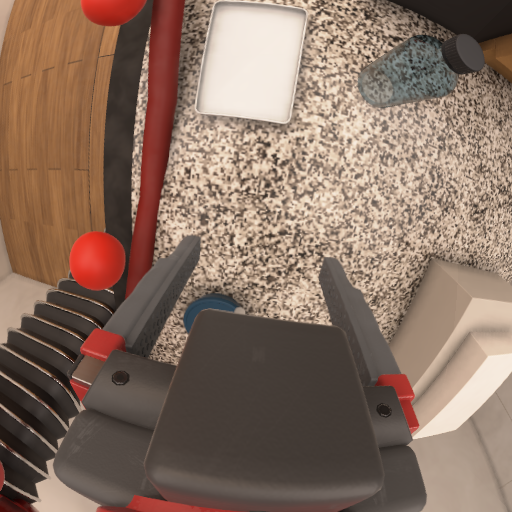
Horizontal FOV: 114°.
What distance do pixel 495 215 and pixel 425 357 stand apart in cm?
30.4

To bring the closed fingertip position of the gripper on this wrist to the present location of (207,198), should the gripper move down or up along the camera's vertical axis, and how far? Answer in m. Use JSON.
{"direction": "up", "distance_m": 0.086}

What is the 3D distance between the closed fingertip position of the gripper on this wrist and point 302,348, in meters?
0.126

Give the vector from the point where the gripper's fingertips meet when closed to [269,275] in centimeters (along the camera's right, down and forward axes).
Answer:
(1.8, 3.1, 25.0)

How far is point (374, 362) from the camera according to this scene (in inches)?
3.25

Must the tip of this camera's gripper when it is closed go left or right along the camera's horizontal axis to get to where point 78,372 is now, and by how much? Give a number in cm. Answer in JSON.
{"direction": "left", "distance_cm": 5.5}

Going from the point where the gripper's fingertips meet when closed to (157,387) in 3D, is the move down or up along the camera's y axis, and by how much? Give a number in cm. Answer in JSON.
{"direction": "down", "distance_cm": 3.0}

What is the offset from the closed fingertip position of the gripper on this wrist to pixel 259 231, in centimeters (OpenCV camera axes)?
(0.2, -3.8, 21.8)

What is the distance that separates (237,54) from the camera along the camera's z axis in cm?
27.3

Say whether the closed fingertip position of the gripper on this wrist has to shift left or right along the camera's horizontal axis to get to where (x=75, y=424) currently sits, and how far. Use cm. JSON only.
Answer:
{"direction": "left", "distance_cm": 4.2}

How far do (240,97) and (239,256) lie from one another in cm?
23.9

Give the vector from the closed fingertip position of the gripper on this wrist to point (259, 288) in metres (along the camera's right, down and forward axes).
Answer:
(0.002, 0.053, 0.262)

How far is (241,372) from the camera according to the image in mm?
37

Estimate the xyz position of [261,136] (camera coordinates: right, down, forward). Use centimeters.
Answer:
(0.8, -16.3, 32.6)

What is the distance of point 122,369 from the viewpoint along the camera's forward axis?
0.054 meters

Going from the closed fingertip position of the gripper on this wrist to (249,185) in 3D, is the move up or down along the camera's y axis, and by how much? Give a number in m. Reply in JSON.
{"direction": "up", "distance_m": 0.102}

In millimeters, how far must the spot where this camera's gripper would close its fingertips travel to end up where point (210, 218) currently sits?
233

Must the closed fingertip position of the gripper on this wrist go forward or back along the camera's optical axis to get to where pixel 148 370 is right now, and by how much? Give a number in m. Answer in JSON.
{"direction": "back", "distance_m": 0.112}

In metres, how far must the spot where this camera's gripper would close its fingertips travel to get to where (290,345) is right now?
0.126

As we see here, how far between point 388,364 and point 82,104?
1.883m
